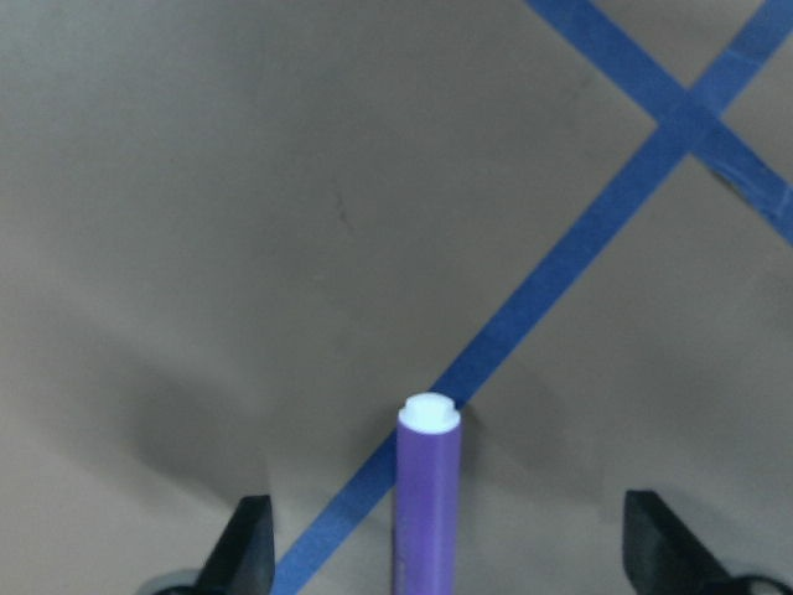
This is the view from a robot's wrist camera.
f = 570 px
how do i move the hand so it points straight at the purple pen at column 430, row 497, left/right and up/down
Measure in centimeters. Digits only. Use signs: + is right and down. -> (-0.5, -1.0)
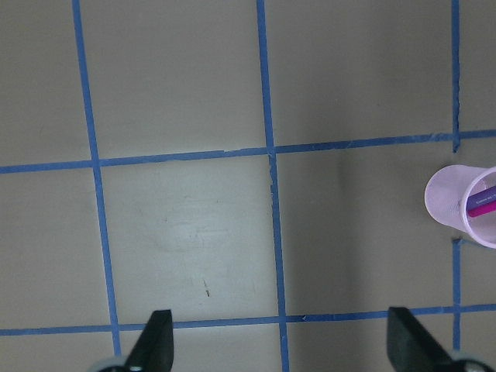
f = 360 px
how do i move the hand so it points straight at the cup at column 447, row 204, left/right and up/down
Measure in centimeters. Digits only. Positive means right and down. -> (+21.5, -0.9)
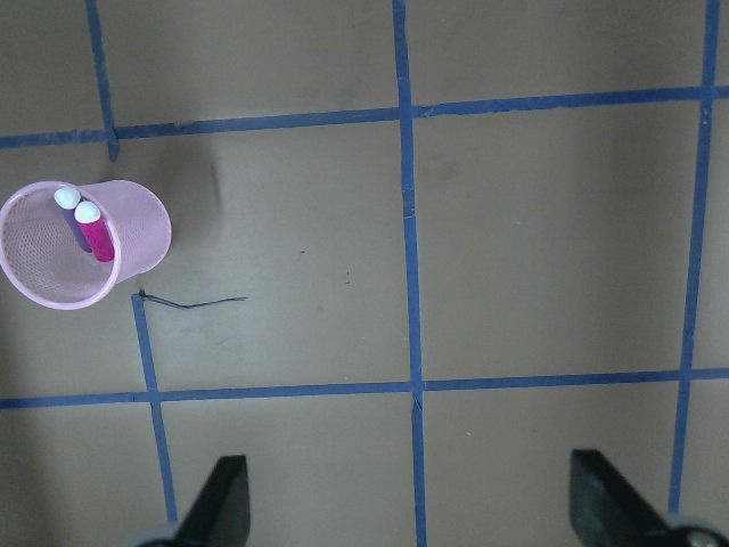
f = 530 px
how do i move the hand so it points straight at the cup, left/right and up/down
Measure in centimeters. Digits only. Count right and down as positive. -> (-18.5, -6.4)
